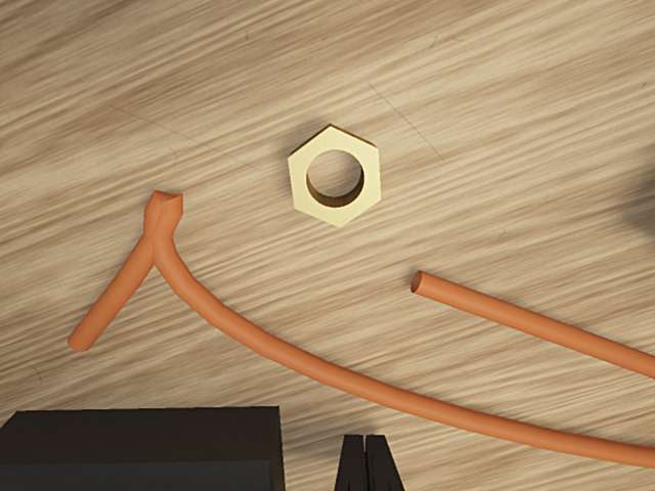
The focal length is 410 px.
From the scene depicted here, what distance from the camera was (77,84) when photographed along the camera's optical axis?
91 millimetres

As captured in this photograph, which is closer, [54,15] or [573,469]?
[54,15]

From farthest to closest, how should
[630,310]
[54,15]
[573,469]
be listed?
1. [573,469]
2. [630,310]
3. [54,15]

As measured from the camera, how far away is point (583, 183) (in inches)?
3.93

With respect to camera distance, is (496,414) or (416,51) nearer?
(416,51)

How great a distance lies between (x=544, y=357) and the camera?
118 millimetres

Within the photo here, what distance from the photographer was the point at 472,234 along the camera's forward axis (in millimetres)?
104

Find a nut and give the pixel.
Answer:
(344,203)

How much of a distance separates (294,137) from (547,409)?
0.110 m

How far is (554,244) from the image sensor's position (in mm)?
105

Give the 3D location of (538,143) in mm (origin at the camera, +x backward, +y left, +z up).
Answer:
(-96, -50, 24)

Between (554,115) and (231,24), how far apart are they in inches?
2.95

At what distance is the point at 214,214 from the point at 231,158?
0.015 meters

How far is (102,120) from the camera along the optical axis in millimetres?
94

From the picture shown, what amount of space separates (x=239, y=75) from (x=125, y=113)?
2.8cm

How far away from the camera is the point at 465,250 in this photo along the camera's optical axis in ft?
0.347

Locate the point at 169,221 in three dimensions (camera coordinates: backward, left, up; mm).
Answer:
(-96, 37, 6)

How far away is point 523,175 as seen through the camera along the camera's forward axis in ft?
0.324
